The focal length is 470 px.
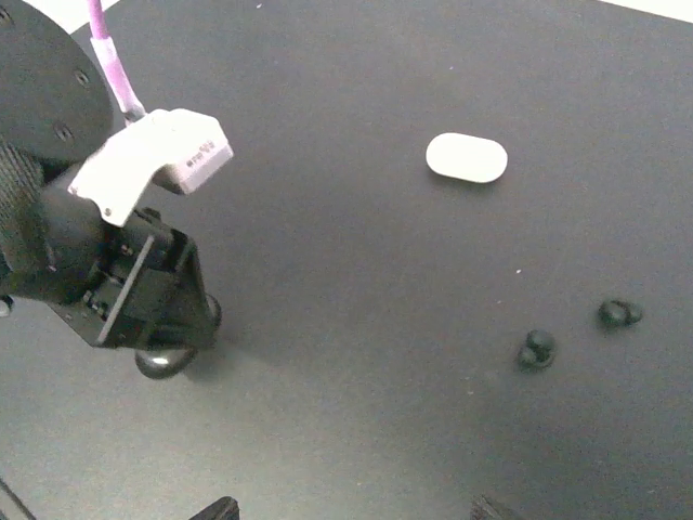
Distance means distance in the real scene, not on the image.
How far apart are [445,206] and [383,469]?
21.5 centimetres

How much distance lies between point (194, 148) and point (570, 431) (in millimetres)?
284

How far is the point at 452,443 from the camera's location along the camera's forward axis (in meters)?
0.30

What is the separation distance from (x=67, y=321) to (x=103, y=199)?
0.06m

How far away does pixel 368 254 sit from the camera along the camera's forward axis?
0.38m

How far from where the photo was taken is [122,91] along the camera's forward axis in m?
0.25

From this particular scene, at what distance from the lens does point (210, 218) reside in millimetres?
415

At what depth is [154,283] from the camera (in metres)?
0.23

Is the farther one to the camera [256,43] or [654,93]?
[256,43]

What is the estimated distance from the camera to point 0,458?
0.32 metres

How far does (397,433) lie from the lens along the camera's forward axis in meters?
0.31

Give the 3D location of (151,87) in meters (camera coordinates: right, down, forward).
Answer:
(-0.220, -0.194, 0.524)

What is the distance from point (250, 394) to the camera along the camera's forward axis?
32.8cm

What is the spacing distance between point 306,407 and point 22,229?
206 mm

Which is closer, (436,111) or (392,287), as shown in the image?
(392,287)

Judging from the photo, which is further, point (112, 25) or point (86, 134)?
point (112, 25)

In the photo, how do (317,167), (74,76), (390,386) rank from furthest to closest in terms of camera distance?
(317,167)
(390,386)
(74,76)

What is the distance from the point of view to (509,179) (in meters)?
0.41

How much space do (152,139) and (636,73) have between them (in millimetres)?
464

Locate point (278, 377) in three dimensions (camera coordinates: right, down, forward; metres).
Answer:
(-0.048, 0.084, 0.333)

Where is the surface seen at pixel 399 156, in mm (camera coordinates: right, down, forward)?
(48, -95, 433)

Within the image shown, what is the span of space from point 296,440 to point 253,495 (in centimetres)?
4.2

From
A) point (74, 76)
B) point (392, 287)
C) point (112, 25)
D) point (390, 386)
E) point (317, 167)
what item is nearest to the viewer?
point (74, 76)
